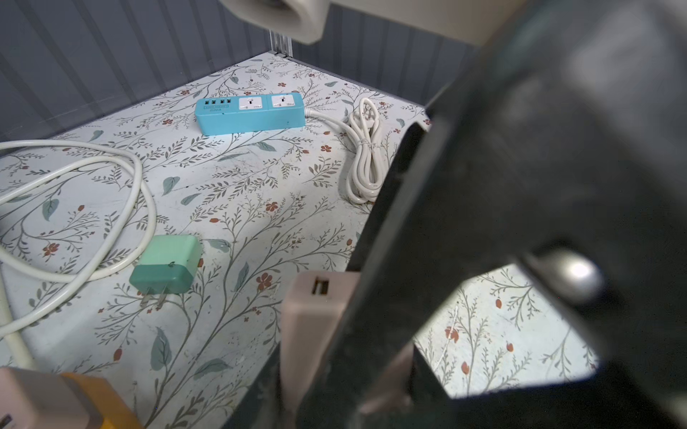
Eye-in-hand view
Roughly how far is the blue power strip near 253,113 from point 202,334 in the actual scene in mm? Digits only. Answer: 287
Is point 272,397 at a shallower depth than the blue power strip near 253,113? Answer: Yes.
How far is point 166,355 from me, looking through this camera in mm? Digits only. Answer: 189
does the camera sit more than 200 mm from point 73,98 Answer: Yes.
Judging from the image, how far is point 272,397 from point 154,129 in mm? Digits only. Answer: 434
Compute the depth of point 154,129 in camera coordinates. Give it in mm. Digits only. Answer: 367
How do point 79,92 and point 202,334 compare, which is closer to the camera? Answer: point 202,334
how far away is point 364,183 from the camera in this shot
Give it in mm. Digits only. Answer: 291
